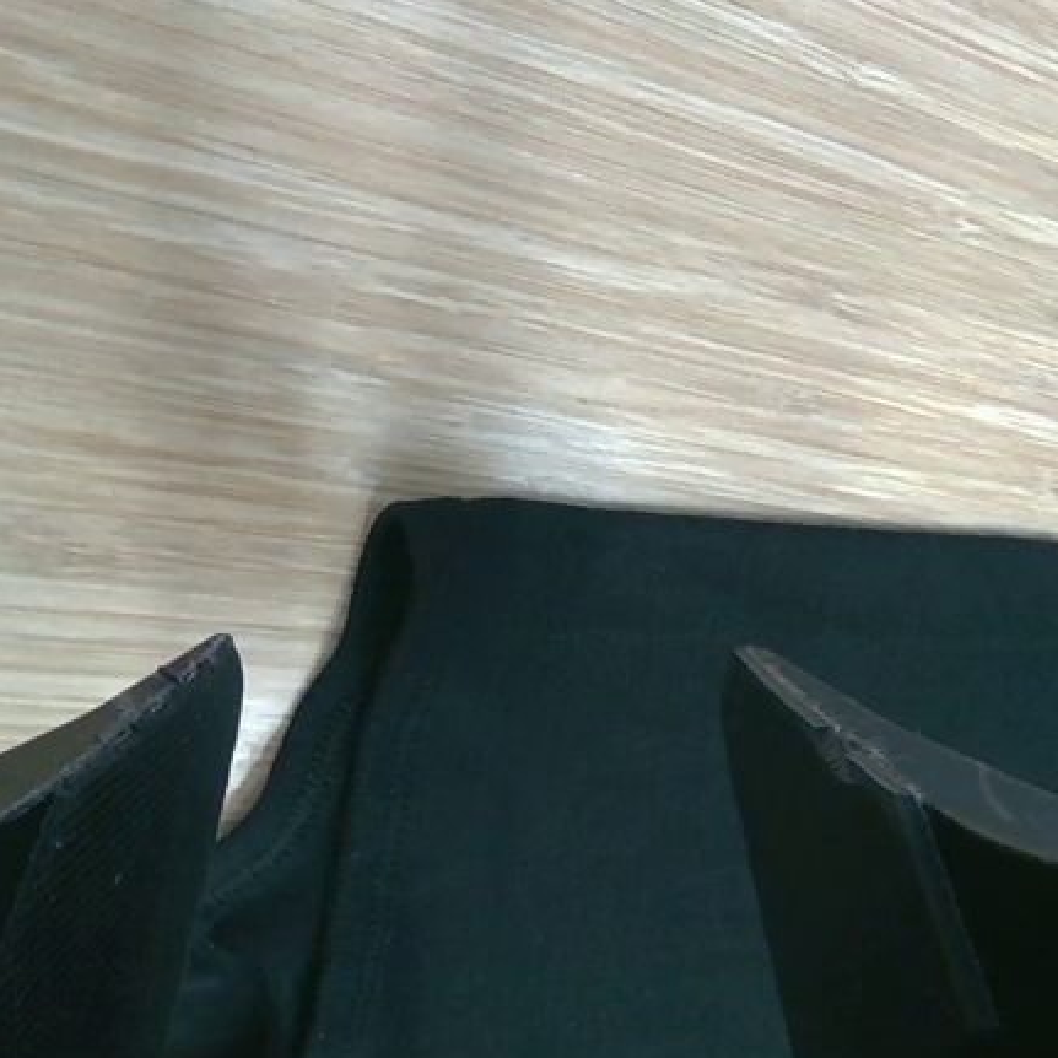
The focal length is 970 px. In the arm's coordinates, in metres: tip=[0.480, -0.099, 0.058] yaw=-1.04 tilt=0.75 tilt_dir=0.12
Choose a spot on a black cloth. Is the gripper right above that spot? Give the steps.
Black cloth: pixel (477, 914)
Where the gripper would land: (418, 596)
Offset right in the picture ≈ 0.013 m
Offset up in the picture ≈ -0.073 m
Picture right, in the arm's axes = (cos(yaw), sin(yaw)) = (cos(-1.04), sin(-1.04)) = (0.506, -0.862)
Picture up, in the arm's axes = (-sin(yaw), cos(yaw)) = (0.862, 0.506)
Move = offset right × picture right + offset up × picture up = 0.013 × (0.506, -0.862) + (-0.073) × (0.862, 0.506) = (-0.056, -0.048) m
Goal = tip + move = (0.480, -0.099) + (-0.056, -0.048) = (0.424, -0.147) m
Distance to move = √((-0.056)² + (-0.048)²) = 0.074 m
Lined up (within 0.02 m)? 0.074 ≥ 0.02, so no
